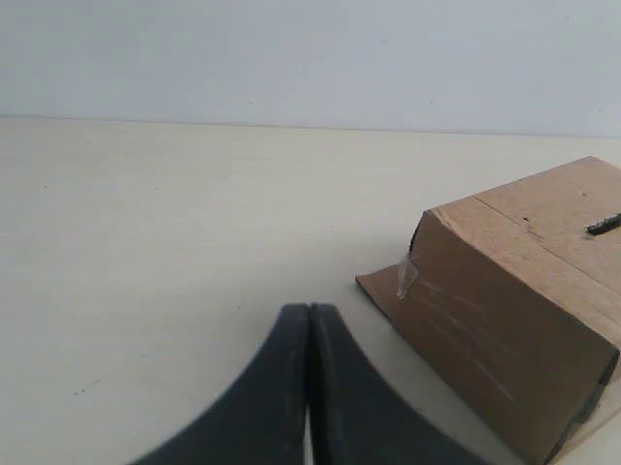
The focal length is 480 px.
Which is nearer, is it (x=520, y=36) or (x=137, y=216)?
(x=137, y=216)

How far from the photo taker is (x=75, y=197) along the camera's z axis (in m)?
0.491

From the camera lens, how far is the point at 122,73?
616 millimetres

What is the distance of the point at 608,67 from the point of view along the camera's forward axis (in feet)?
2.140

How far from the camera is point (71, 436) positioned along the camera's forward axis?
0.920ft

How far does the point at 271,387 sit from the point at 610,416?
0.312 m

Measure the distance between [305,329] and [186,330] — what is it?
0.274m

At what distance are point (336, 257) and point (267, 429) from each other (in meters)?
0.370

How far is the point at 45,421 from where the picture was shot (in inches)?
11.29

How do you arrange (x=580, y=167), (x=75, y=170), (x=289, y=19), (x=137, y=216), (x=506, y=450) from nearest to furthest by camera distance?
(x=506, y=450) < (x=580, y=167) < (x=137, y=216) < (x=75, y=170) < (x=289, y=19)

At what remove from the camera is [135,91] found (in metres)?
0.632

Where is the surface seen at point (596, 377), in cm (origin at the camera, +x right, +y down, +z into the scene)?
(13.9, 8.0, 23.3)

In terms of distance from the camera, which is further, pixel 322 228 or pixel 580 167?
pixel 322 228

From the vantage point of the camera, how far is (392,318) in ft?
1.212

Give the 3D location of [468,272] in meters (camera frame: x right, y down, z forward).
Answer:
(0.096, 0.037, 0.288)

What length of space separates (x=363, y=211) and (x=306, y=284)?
0.434 feet

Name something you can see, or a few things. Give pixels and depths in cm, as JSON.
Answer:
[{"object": "box", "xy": [514, 321], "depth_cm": 26.7}]

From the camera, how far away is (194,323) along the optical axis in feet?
1.176
